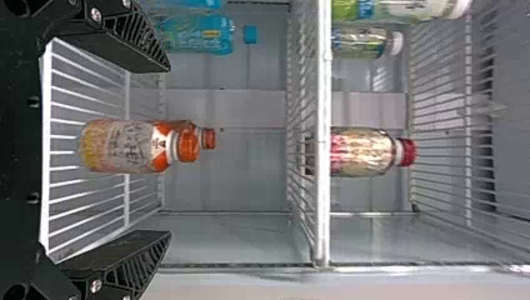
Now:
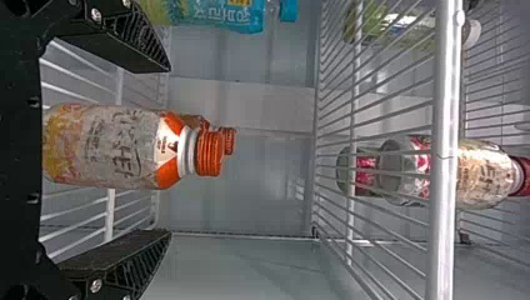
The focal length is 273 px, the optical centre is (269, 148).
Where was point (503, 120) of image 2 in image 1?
[442, 107]
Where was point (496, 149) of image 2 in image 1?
[382, 133]
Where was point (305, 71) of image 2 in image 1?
[278, 77]
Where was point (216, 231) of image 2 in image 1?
[212, 210]
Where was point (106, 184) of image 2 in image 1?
[123, 170]
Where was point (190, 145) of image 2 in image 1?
[174, 143]
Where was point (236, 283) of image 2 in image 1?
[218, 239]
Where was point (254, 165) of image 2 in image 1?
[239, 156]
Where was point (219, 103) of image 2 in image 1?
[208, 107]
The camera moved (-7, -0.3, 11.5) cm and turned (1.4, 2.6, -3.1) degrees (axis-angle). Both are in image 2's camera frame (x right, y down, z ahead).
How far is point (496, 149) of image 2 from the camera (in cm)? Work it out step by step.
In image 1: (382, 133)
Lens distortion: small
Without the rotation = (382, 133) rotated by (-1.4, -2.6, 3.1) degrees = (368, 146)
Disparity in x = 368 - 496 = -128 px
Pixels from centre = 368 - 269 = 99 px
Depth = (focal length * move right - pixels from centre * move ahead) / disparity = (273 * (-7) - 99 * 11.5) / (-128) = (-1911 - 1138.5) / (-128) = -3049.5 / (-128) = 23.8 cm
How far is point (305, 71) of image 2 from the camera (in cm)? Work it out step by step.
In image 1: (278, 77)
Lens distortion: small
Without the rotation = (278, 77) rotated by (-1.4, -2.6, 3.1) degrees = (269, 84)
Disparity in x = 269 - 305 = -36 px
Pixels from centre = 269 - 269 = 0 px
Depth = (focal length * move right - pixels from centre * move ahead) / disparity = (273 * (-7) - 0 * 11.5) / (-36) = (-1911 - 0) / (-36) = -1911 / (-36) = 53.1 cm
